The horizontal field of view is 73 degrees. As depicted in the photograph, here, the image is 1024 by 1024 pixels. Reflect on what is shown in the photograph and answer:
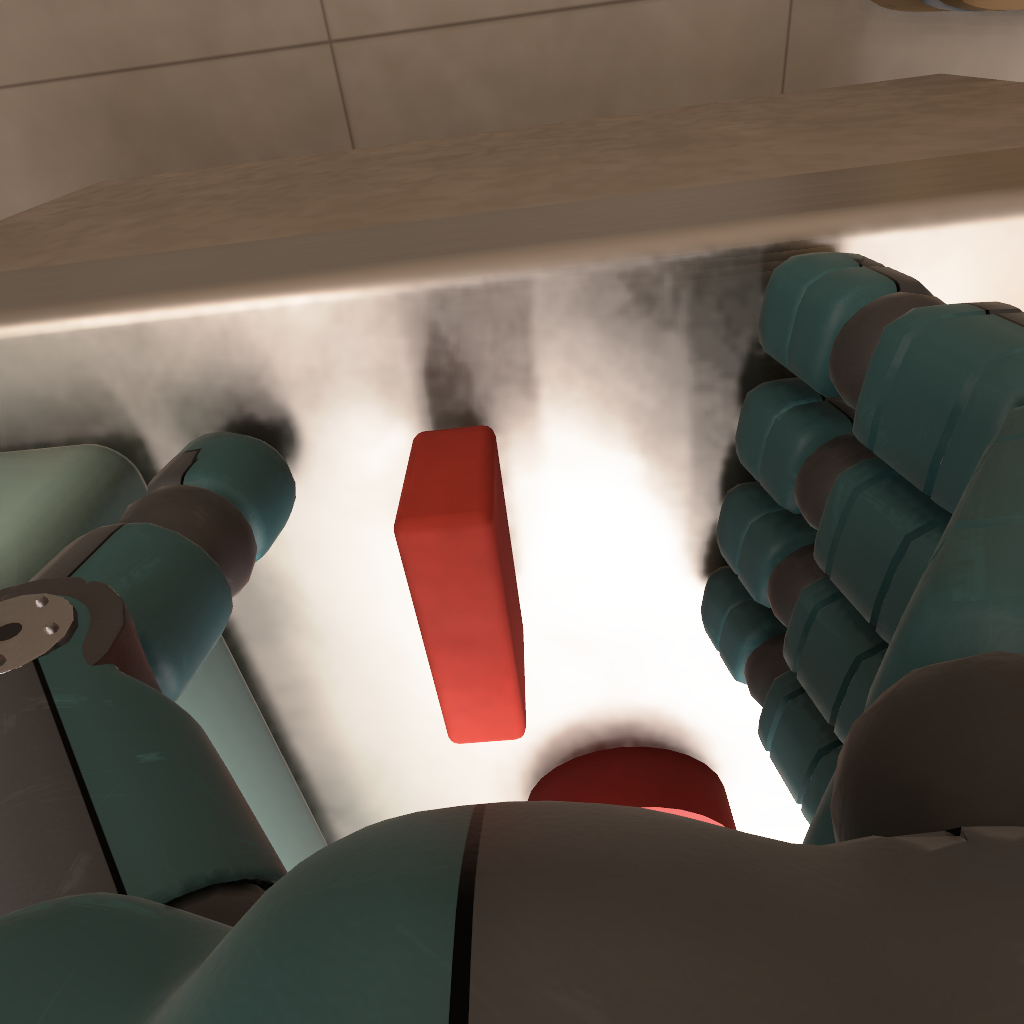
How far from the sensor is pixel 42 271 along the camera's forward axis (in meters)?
0.189

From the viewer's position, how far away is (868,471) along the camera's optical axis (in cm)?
12.4

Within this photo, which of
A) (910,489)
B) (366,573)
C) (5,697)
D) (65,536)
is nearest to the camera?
(5,697)

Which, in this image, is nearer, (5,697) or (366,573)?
(5,697)

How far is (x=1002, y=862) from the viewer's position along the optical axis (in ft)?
0.121

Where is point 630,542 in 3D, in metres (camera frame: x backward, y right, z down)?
(-0.198, 0.034, 0.009)

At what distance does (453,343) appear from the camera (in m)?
0.163

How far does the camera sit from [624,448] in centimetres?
18.0

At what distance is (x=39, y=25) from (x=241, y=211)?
0.589 meters

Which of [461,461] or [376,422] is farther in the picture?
[376,422]

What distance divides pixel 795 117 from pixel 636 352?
0.556m

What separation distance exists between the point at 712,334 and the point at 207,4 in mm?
943

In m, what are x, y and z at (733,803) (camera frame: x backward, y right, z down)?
(-0.275, 0.089, 0.117)

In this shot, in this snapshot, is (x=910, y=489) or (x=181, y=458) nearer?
(x=910, y=489)

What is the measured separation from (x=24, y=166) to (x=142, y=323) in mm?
1018

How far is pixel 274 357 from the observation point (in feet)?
0.539

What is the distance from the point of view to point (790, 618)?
14.9 centimetres

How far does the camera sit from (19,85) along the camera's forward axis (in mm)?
851

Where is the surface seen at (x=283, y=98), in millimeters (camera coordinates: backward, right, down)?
(-862, -287, -520)

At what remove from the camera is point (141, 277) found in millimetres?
171

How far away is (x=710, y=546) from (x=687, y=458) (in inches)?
1.25

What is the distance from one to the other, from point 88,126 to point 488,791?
1.010 metres

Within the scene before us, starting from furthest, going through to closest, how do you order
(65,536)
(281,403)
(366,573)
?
(366,573), (281,403), (65,536)
